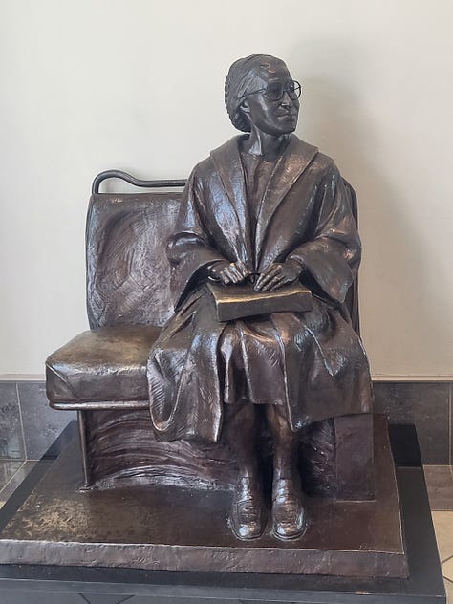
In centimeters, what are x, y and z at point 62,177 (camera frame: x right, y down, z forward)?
(-58, -44, 276)

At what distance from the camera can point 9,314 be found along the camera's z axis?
9.52ft

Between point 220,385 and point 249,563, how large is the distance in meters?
0.45

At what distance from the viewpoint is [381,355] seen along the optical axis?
2.78 m

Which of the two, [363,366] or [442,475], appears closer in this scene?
[363,366]

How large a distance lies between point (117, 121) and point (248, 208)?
2.32 feet

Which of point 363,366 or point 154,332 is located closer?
point 363,366

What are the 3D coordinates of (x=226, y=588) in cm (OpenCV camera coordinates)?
(0, 70, 189)

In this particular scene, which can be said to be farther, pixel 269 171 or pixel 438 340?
pixel 438 340

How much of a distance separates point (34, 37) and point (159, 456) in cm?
148

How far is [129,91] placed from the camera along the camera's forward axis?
2.66 m

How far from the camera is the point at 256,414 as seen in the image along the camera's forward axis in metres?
2.07

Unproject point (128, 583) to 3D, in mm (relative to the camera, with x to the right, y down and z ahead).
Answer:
(-246, 707, 1941)

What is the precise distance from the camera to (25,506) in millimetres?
2207

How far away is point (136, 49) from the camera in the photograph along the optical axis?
103 inches

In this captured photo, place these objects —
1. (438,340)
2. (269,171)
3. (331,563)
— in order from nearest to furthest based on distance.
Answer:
(331,563), (269,171), (438,340)

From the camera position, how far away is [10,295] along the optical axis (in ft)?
9.46

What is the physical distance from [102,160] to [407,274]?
1.15m

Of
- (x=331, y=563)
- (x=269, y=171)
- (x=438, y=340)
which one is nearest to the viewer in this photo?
(x=331, y=563)

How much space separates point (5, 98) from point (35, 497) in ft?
4.52

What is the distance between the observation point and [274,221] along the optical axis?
2258 millimetres

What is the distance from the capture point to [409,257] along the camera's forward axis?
269cm

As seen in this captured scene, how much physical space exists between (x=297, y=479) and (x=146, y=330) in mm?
704
